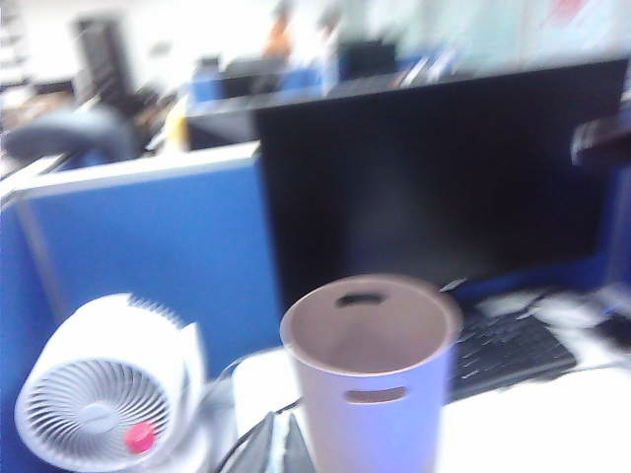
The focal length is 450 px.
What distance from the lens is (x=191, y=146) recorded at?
2.692 feet

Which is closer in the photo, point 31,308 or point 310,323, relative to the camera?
point 310,323

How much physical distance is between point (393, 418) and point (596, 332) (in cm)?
59.4

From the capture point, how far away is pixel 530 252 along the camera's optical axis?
2.701ft

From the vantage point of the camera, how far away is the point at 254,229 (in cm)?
82.5

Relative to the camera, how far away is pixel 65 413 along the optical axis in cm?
58.2

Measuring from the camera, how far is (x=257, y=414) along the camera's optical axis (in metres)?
0.767

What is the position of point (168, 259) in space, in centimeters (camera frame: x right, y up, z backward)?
(-28.3, -4.0, -81.3)

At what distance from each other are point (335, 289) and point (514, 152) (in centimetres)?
37.5

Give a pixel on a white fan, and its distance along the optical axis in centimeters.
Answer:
(98, 399), 58.8 centimeters

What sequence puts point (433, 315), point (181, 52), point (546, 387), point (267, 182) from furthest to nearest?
point (181, 52)
point (546, 387)
point (267, 182)
point (433, 315)

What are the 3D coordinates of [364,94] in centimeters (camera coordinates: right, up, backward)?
(5.7, 20.3, -63.2)

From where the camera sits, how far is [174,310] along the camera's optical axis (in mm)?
852

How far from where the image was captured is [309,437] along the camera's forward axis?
1.793ft

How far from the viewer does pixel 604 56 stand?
70.9 cm

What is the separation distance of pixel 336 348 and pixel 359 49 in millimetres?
2362

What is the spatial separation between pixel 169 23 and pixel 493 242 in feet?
14.827

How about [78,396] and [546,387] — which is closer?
[78,396]
